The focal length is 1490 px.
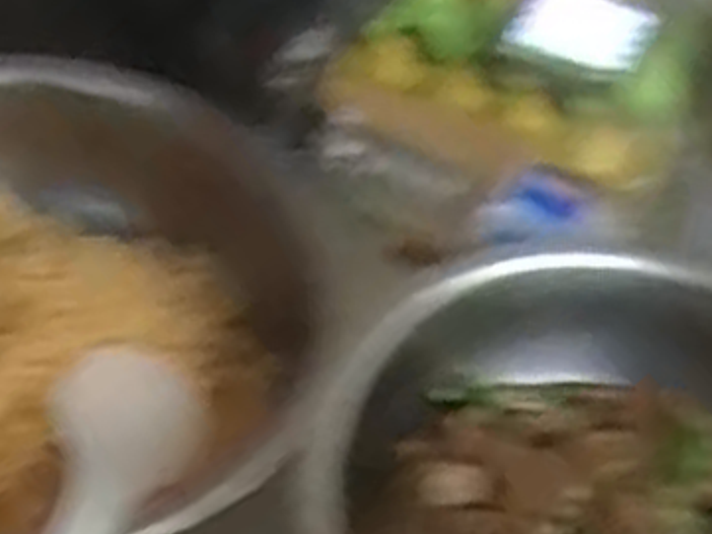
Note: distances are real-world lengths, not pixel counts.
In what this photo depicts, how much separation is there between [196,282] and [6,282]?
14.0 cm

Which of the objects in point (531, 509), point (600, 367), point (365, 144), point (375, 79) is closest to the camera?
point (531, 509)

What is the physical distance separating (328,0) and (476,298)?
0.793 feet

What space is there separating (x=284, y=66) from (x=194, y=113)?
74mm

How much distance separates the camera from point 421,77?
1.08 meters

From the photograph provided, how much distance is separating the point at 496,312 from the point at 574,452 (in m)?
0.09

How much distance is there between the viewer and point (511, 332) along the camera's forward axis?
80.1cm

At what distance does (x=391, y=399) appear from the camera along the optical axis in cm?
79.6

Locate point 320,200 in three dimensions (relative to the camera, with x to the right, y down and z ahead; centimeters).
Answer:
(-2.3, -4.2, 93.9)

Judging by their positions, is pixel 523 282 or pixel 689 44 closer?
pixel 523 282

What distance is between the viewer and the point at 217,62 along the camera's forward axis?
93.9cm

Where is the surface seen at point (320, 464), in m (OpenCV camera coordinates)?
(-0.017, 0.092, 0.688)

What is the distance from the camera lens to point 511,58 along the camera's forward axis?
93.7cm

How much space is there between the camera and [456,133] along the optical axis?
109.1 centimetres

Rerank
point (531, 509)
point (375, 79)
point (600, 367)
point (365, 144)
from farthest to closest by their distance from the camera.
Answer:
1. point (375, 79)
2. point (365, 144)
3. point (600, 367)
4. point (531, 509)

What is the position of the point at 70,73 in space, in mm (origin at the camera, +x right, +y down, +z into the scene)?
(-167, -113, 863)

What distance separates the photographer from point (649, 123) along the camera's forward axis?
3.121 ft

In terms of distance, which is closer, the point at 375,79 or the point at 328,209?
the point at 328,209

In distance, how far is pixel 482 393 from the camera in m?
0.81

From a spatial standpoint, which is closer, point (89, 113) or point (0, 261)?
point (0, 261)

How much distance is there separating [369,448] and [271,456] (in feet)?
0.43

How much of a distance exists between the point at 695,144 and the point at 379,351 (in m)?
0.36

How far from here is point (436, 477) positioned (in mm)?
735
